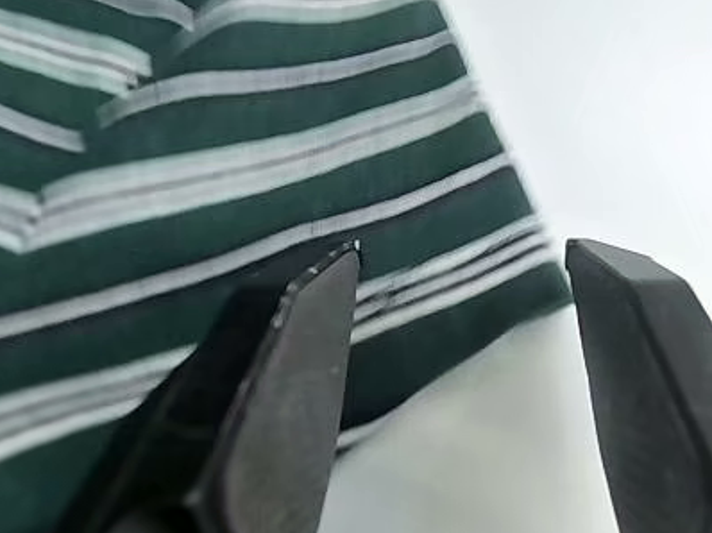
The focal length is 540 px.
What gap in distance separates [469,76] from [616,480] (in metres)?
0.100

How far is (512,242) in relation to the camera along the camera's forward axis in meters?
0.113

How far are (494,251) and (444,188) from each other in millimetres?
19

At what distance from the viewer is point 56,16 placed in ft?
0.498

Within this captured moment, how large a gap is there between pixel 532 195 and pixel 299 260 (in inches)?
2.38

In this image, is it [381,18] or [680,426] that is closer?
[680,426]

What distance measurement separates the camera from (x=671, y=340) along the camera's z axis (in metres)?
0.058

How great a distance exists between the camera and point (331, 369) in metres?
0.081

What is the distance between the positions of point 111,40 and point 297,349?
117 millimetres

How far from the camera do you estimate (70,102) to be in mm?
142

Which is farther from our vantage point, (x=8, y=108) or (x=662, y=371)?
(x=8, y=108)

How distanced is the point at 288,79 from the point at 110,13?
0.183 ft

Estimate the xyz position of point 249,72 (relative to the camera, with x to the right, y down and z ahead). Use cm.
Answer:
(-2.5, -4.6, 13.2)

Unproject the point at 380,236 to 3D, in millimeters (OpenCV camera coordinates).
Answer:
(5, -6, 119)

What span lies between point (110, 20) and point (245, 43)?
4.2 centimetres

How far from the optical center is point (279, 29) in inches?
5.35

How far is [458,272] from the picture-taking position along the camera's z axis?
4.44 inches

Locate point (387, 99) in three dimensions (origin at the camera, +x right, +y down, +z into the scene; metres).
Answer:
(0.008, -0.041, 0.132)

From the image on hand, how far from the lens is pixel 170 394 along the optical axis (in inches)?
2.47

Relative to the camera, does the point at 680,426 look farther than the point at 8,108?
No

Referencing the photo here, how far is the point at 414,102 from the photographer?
131 millimetres
